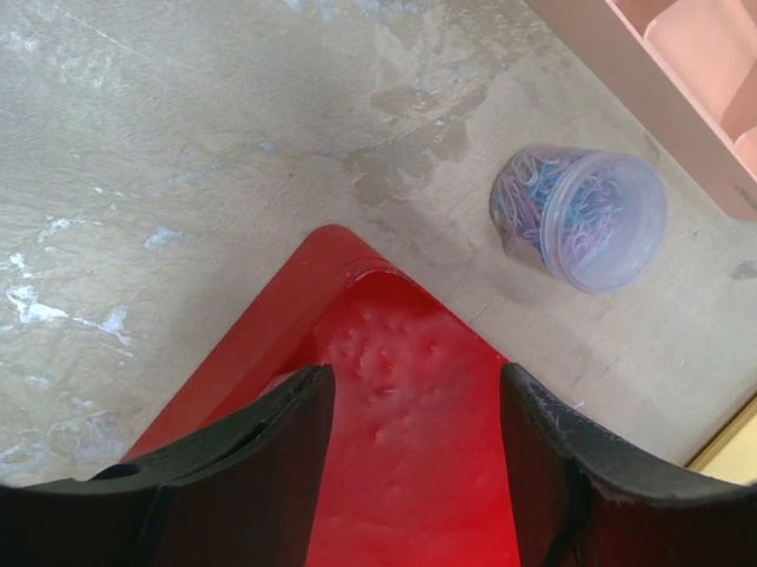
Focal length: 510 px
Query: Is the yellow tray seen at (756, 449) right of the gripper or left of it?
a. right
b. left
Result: a.
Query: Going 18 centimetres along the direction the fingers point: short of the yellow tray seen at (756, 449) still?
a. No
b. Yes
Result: a.
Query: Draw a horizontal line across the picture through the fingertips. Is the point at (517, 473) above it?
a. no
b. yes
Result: a.
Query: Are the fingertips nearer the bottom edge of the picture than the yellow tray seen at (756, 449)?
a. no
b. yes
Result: a.
